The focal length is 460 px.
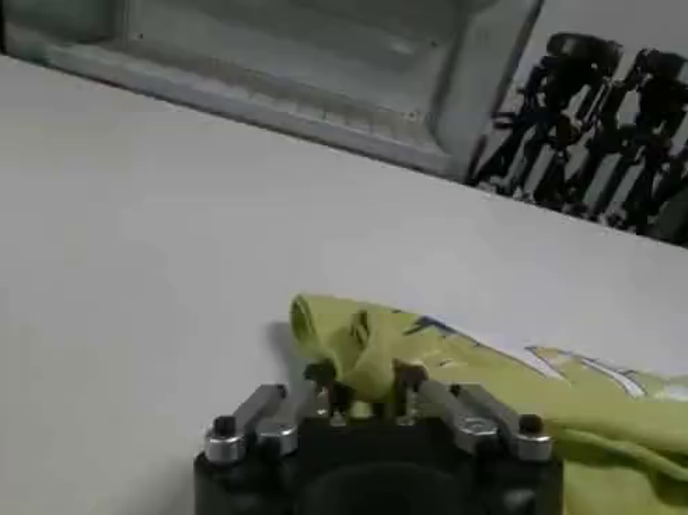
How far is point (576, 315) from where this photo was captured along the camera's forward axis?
37.0 cm

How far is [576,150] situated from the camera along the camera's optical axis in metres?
1.213

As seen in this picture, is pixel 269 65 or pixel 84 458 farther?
pixel 269 65

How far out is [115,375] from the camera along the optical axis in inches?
7.41

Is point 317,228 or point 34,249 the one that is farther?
point 317,228

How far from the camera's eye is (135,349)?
204mm

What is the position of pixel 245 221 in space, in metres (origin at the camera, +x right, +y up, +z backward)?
(-0.074, 0.027, -0.347)

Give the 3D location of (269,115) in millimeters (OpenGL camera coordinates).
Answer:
(-164, 312, -1015)

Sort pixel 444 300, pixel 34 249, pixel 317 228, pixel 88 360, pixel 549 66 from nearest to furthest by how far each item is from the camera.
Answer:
pixel 88 360, pixel 34 249, pixel 444 300, pixel 317 228, pixel 549 66

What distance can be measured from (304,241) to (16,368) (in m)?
0.204

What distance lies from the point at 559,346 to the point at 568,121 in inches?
37.19

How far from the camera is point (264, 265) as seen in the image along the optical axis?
0.300 metres

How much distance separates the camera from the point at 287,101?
112.5 cm

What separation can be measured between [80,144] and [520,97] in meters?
1.191

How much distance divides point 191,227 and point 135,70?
0.837 m

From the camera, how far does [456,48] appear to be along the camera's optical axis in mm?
1277

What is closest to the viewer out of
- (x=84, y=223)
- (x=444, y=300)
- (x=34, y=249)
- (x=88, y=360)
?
(x=88, y=360)

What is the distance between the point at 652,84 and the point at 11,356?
1442 millimetres

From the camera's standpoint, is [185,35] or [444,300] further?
[185,35]

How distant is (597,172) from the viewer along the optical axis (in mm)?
1245

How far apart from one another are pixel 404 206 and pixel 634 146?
1.056 metres

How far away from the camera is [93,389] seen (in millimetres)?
180

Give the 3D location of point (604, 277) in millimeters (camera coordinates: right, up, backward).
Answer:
(264, -21, -471)
